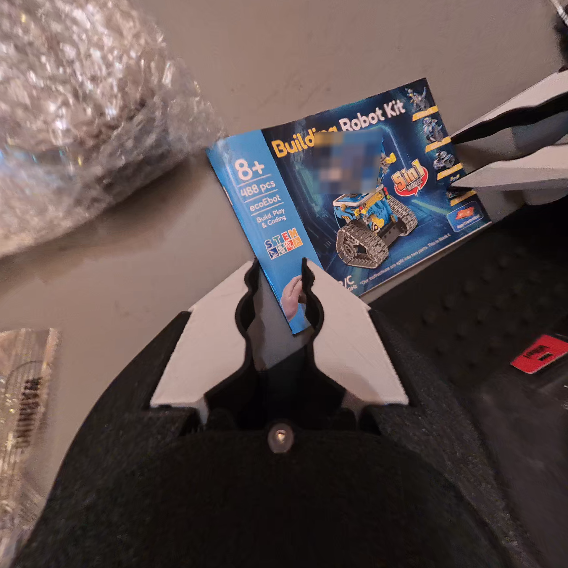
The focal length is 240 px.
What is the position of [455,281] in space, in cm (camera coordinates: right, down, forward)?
(12.9, -0.2, 17.9)

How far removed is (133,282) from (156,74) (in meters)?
0.10

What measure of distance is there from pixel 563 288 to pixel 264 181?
0.874 ft

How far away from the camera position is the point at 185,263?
0.14m

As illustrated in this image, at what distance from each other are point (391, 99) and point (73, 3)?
19.2cm

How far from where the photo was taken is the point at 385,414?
6.0 centimetres

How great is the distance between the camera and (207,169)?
0.486 ft

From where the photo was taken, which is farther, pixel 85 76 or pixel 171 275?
pixel 171 275

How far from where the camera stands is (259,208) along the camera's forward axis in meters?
0.15

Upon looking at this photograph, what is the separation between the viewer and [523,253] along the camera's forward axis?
196 millimetres

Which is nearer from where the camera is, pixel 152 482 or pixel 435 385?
pixel 152 482

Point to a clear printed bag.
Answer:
(21, 415)

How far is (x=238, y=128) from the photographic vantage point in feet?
0.50

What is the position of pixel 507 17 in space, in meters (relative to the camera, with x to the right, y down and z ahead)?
(0.208, -0.248, 0.221)

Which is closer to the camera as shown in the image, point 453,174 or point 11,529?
point 11,529

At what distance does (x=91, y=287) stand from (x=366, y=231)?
0.581 feet

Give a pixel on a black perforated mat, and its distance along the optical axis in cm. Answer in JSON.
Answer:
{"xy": [461, 307], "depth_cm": 17.6}

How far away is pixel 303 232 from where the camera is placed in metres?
0.16

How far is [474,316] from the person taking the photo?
179 mm
